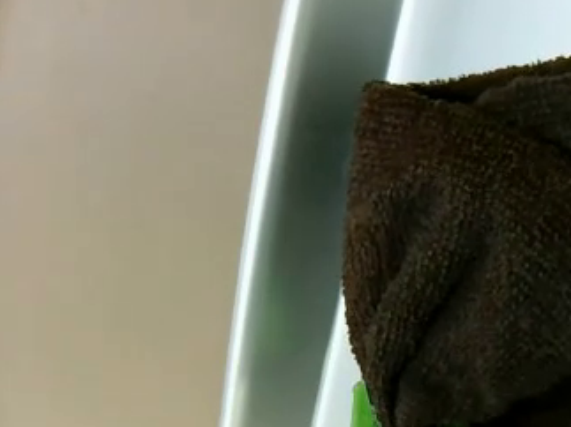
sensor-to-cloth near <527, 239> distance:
4 inches
